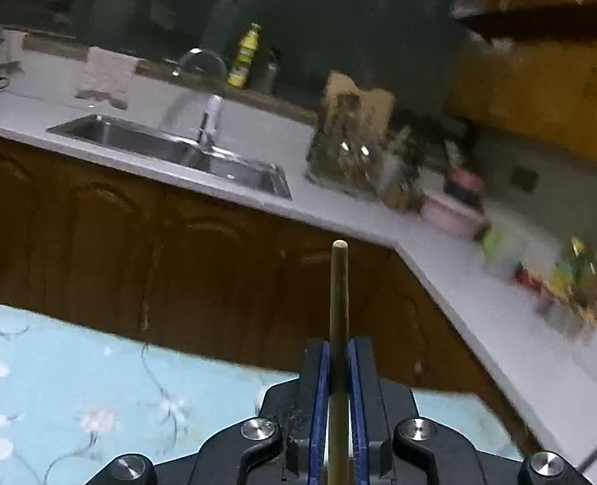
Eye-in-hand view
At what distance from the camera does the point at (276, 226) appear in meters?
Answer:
Around 1.25 metres.
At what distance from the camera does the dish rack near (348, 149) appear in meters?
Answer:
Around 1.54 metres.
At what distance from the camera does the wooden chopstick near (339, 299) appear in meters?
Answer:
Around 0.11 metres.
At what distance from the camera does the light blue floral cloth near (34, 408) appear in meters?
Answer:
Around 0.37 metres.
